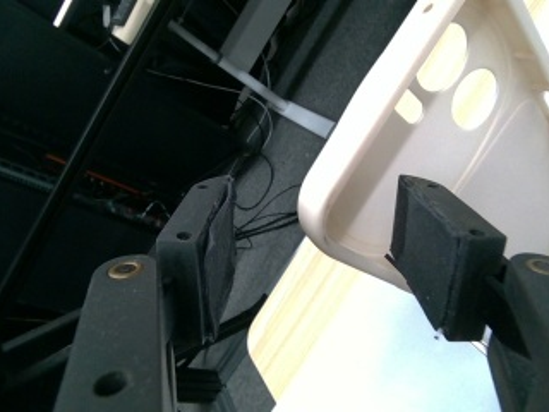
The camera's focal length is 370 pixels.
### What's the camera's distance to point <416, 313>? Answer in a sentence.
Seen from the camera, point <416, 313> lies at a depth of 23.4 cm.

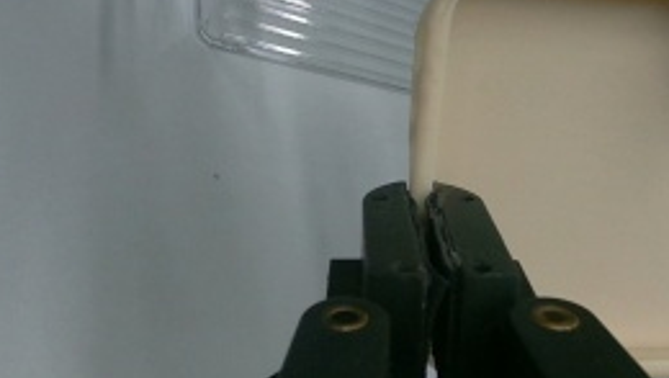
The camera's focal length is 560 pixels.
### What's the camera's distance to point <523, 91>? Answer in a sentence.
Seen from the camera, point <523, 91> lies at a depth of 11.4 cm.

